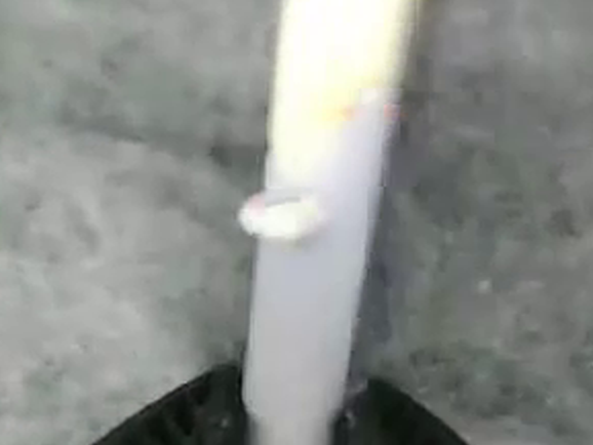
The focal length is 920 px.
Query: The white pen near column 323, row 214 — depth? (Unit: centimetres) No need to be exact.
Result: ~10 cm
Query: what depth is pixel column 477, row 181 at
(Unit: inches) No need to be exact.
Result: ~4 in
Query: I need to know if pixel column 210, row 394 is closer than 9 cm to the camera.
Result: No
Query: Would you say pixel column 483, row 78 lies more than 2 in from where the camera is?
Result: Yes
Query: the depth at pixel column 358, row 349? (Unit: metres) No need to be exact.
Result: ~0.11 m
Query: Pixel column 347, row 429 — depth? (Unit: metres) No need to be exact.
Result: ~0.11 m
